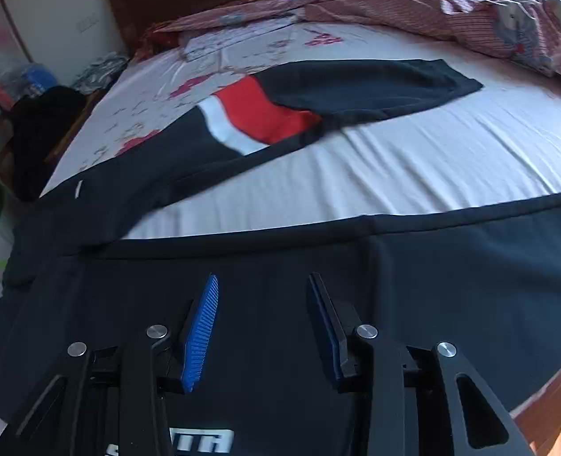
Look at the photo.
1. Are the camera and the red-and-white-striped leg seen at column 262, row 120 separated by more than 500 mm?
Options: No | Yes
No
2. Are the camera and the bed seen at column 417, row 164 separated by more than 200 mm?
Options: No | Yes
Yes
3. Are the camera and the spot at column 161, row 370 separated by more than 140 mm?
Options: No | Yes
No
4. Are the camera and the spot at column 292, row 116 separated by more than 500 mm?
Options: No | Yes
No
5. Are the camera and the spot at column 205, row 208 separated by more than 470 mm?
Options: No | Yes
No
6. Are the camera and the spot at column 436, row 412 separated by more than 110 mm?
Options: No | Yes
No
